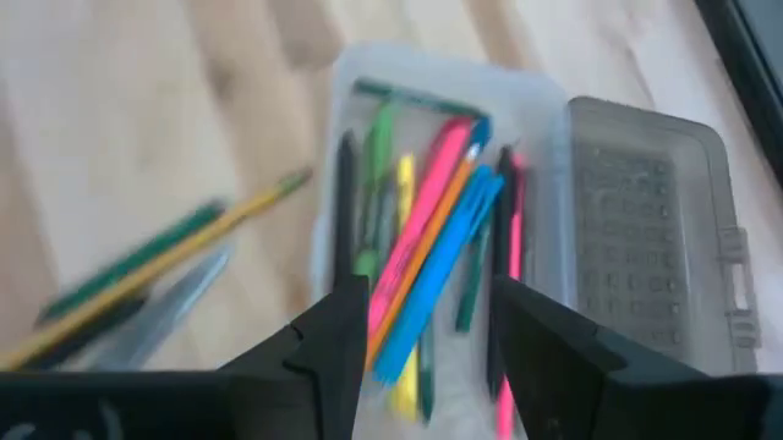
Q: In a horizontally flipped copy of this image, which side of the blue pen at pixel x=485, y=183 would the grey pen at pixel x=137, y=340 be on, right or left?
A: Right
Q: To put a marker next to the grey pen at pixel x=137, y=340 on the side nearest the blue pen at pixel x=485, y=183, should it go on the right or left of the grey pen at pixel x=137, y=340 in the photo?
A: Right
